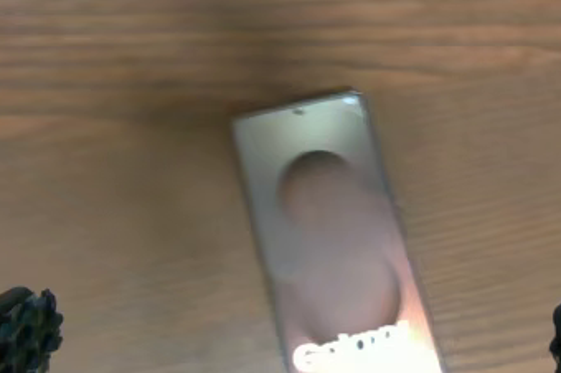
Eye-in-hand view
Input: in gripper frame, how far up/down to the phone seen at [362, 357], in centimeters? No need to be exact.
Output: down 14
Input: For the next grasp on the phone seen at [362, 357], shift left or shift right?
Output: right
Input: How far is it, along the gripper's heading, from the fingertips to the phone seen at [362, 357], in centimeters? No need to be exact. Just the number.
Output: 12
